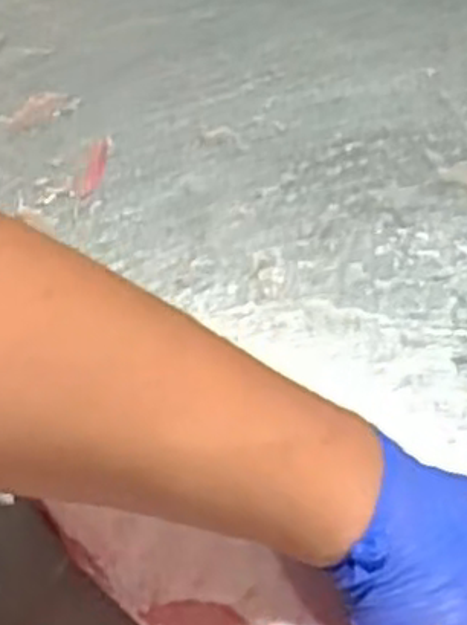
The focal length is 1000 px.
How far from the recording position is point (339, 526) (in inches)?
13.26

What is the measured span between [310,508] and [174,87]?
14.44 inches

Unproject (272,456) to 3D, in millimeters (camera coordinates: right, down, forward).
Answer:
(12, 44, 328)

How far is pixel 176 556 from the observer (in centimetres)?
41.3

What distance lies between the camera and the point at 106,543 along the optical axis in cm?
42.8

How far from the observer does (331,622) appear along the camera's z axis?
15.29 inches

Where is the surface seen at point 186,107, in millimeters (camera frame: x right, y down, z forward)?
(-30, -129, 624)

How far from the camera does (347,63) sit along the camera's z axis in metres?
0.635

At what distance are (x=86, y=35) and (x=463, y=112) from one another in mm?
255

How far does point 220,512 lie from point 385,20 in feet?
1.377

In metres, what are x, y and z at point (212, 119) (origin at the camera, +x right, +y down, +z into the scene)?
(-0.013, -0.120, 0.621)

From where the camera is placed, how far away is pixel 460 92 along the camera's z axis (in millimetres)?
617

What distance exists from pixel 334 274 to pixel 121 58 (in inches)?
8.49

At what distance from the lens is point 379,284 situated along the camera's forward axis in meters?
0.551

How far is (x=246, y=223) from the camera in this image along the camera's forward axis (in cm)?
57.7

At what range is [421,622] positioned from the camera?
0.341 meters

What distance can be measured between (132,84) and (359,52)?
15.0 cm

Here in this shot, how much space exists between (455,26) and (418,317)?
0.725 feet
